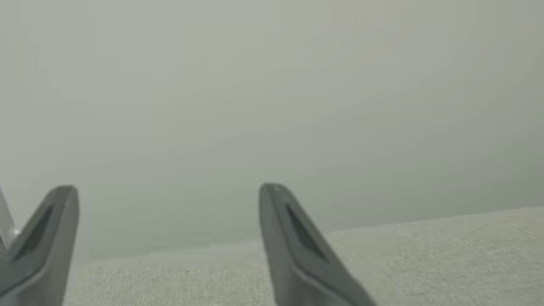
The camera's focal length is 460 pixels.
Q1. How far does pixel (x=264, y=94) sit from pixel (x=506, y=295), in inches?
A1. About 12 inches.

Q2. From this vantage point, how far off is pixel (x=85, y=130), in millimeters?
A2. The camera is 536 millimeters from pixel (x=85, y=130).

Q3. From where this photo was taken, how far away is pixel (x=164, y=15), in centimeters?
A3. Somewhere near 49 centimeters.

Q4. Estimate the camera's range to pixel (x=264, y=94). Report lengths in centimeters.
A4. Estimated at 55 centimeters.

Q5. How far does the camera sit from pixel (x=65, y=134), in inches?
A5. The camera is 21 inches from pixel (x=65, y=134).

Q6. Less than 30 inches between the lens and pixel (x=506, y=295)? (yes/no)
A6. yes

